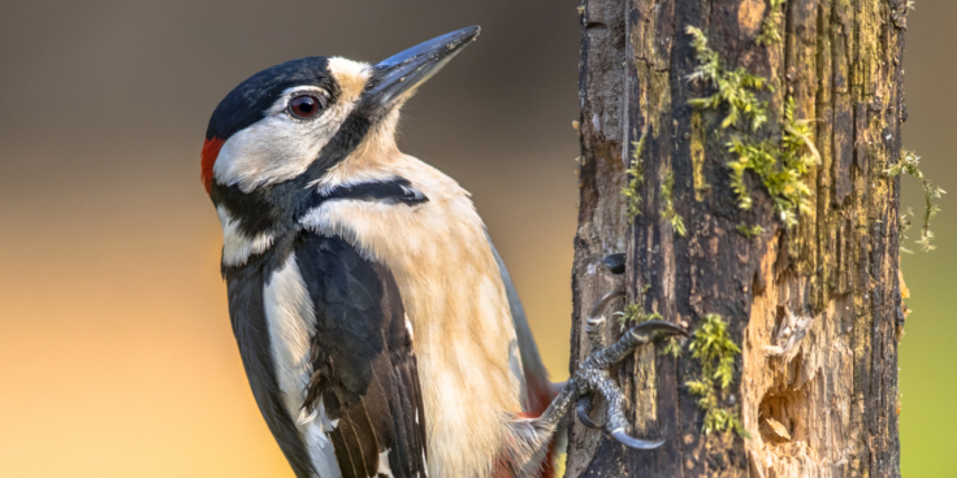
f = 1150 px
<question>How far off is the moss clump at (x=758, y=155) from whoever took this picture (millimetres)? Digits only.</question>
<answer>213</answer>
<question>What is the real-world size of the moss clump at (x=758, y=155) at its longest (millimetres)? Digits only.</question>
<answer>40</answer>
